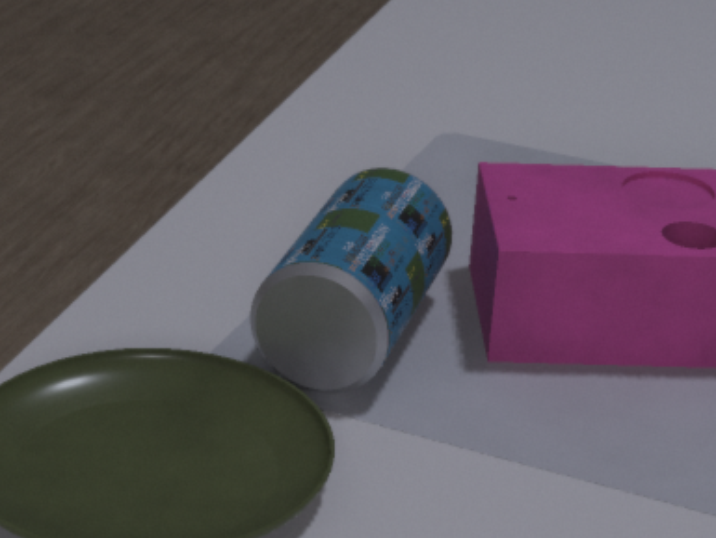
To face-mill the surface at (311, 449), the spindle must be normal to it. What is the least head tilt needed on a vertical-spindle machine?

Roughly 29°

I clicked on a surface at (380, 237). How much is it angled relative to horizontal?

Roughly 26°

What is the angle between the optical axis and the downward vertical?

Roughly 63°

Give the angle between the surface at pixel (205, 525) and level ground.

Roughly 0°

